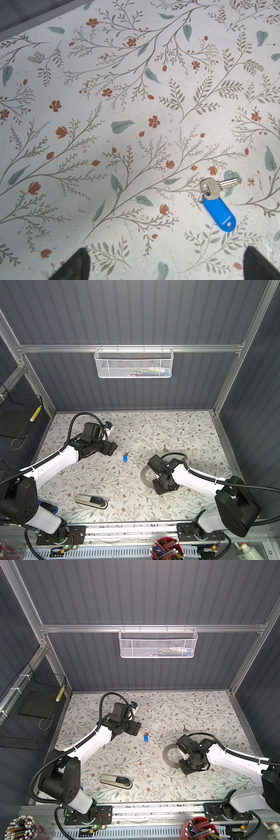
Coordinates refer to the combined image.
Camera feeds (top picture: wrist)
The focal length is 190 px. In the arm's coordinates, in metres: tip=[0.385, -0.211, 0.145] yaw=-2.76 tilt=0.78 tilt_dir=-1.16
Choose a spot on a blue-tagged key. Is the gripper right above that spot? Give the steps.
Blue-tagged key: pixel (218, 207)
Going straight down, the gripper lands at: (166, 234)
Offset right in the image: about 0.064 m
Offset up in the image: about 0.029 m
Image right, in the arm's axes = (cos(yaw), sin(yaw)) = (cos(-2.76), sin(-2.76)) = (-0.928, -0.372)
Image up, in the arm's axes = (-sin(yaw), cos(yaw)) = (0.372, -0.928)
Move = offset right * image right + offset up * image up = 0.064 * (-0.928, -0.372) + 0.029 * (0.372, -0.928) = (-0.049, -0.051) m
New position = tip + move = (0.385, -0.211) + (-0.049, -0.051) = (0.336, -0.262) m
Distance to move = sqrt((-0.049)^2 + (-0.051)^2) = 0.071 m
Lined up (within 0.02 m)? 0.071 >= 0.02, so no
